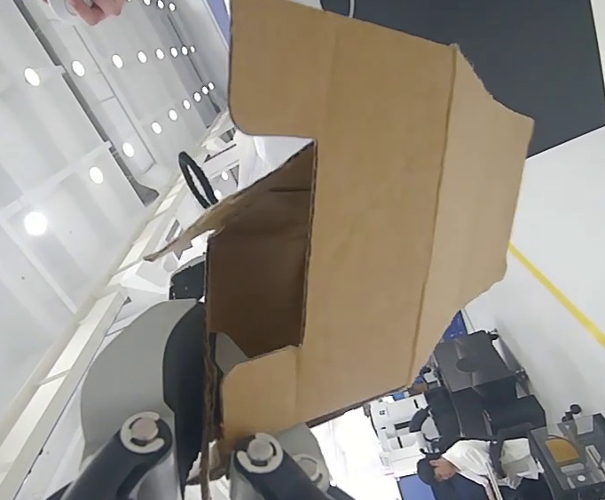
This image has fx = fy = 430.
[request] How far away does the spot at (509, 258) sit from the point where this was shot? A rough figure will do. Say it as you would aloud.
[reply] three hundred sixty-seven centimetres
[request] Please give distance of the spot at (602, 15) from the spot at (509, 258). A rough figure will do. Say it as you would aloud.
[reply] three hundred thirty-eight centimetres
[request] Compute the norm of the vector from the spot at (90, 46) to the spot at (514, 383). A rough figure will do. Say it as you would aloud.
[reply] eight hundred sixty-six centimetres
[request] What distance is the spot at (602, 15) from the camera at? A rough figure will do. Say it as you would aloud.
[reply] fifty-five centimetres
